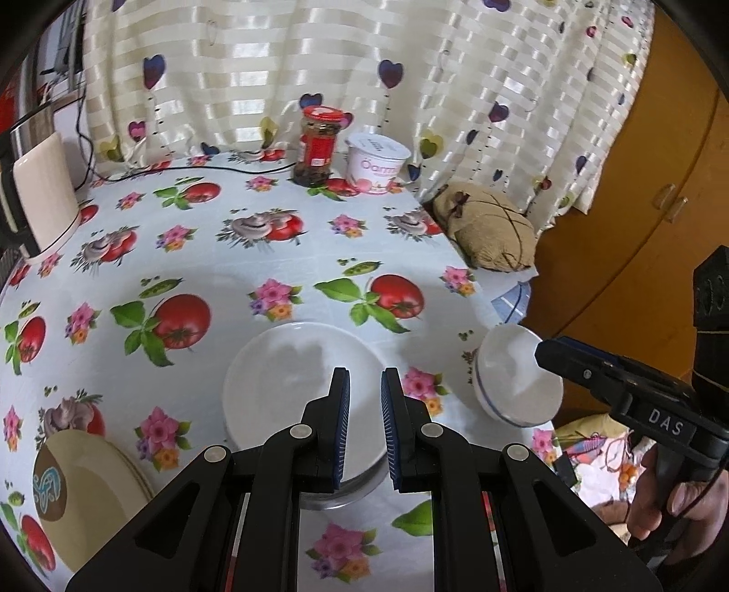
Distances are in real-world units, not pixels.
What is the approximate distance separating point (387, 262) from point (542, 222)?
0.689m

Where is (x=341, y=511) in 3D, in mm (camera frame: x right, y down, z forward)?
(-16, 163, 178)

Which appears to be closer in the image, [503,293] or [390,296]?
[390,296]

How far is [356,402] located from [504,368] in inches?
5.85

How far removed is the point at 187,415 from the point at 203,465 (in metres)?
0.175

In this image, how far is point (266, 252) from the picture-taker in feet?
1.061

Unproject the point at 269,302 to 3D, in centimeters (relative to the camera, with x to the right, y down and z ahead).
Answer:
(-9.6, -0.4, 28.1)

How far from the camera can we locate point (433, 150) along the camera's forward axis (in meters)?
0.578

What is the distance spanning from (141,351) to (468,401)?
333 millimetres

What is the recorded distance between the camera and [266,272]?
0.305m

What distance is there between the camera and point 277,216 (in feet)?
1.219

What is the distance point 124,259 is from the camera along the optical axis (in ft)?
0.853

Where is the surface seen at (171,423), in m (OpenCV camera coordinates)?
(-0.161, 0.100, 0.182)

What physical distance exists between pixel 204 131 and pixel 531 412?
64.5 centimetres

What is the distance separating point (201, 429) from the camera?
0.617 ft

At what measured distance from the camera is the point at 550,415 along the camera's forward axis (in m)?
0.207

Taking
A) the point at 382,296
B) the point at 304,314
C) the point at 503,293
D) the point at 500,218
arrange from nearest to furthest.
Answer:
1. the point at 304,314
2. the point at 382,296
3. the point at 500,218
4. the point at 503,293

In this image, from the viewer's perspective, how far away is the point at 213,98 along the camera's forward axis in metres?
0.332

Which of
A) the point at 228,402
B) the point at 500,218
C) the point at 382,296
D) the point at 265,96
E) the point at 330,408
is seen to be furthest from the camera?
the point at 500,218

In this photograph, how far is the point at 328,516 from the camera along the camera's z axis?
17.4 centimetres

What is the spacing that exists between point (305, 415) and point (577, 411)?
1065 millimetres

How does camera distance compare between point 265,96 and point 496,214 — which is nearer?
point 265,96

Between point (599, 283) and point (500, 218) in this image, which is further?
point (599, 283)
